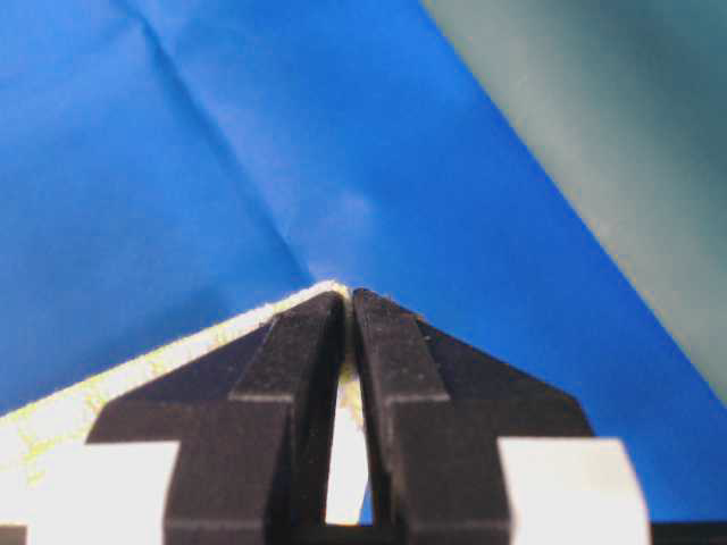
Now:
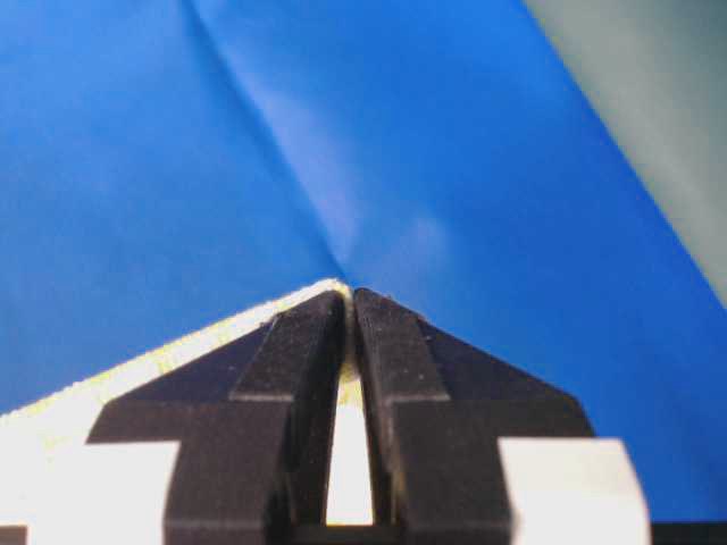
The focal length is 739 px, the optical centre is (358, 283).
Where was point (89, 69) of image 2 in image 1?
[63, 91]
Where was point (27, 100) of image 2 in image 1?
[8, 118]
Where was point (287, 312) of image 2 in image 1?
on the gripper
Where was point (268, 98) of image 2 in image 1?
[221, 109]
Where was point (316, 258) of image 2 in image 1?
[265, 241]
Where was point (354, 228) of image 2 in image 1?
[299, 215]
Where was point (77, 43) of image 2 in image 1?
[53, 69]
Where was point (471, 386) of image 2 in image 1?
on the gripper
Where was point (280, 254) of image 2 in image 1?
[233, 239]
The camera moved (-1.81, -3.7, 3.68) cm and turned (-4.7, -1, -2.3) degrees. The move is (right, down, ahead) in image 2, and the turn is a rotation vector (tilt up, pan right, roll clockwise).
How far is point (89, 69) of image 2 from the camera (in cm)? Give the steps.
Match in image 1: (63, 91)
Lens distortion: small
With the camera's turn undone = (63, 91) rotated by (4.7, 1, 2.3) degrees = (80, 14)
Shift in y = 14 - 69 = -55 px
Pixels from centre = 14 - 283 = -269 px
Depth = (focal length * move down - pixels from centre * move ahead) / shift = (739 * (-3.7) - (-269) * 3.68) / (-55) = (-2734.3 - (-989.92)) / (-55) = -1744.38 / (-55) = 31.7 cm
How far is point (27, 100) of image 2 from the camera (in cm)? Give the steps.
Match in image 1: (8, 118)
Lens distortion: small
With the camera's turn undone = (8, 118) rotated by (4.7, 1, 2.3) degrees = (24, 41)
Shift in y = 41 - 100 = -59 px
Pixels from centre = 41 - 283 = -242 px
Depth = (focal length * move down - pixels from centre * move ahead) / shift = (739 * (-3.7) - (-242) * 3.68) / (-59) = (-2734.3 - (-890.56)) / (-59) = -1843.74 / (-59) = 31.2 cm
